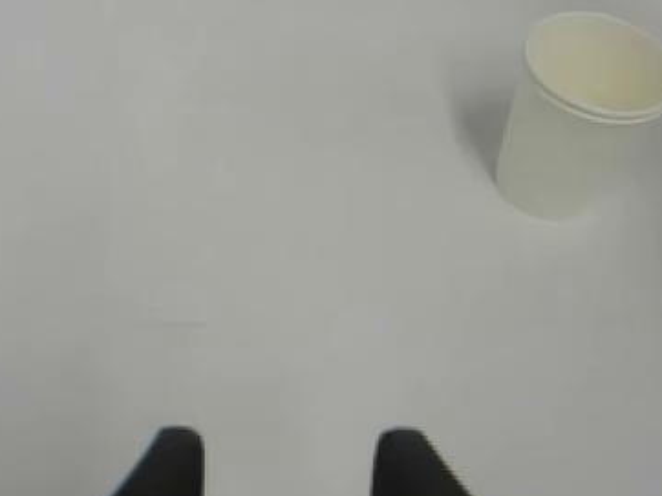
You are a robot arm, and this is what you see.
Is the upright paper cup at <582, 112> leftwards compared to the claw?
=> no
Is the upright paper cup at <582, 112> beyond where the jaws end up after a 10 centimetres advance along their pointing direction?
=> yes
